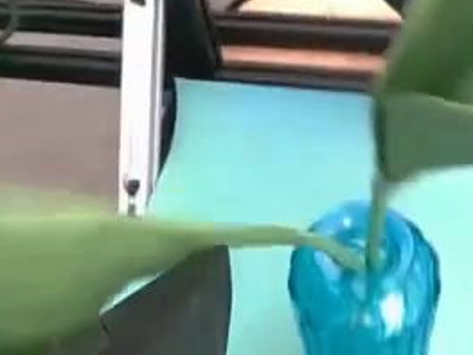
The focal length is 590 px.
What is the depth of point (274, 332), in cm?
30.8
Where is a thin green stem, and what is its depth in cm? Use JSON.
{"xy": [337, 247], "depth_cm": 18.3}
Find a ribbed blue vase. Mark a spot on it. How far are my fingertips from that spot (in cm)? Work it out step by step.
Where the fingertips would meet: at (367, 270), depth ≈ 10.9 cm
Ribbed blue vase: at (365, 325), depth ≈ 19.1 cm
Forward = object depth − fingertip depth = 19.1 − 10.9 = 8.2 cm
Right of the fingertips ≈ 0.8 cm
Down from the fingertips ≈ 3.2 cm
Distance = √(forward² + right² + down²) = √(8.2² + 0.8² + 3.2²) = 8.8 cm
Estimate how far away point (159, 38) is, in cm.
34.9
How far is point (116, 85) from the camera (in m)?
0.420
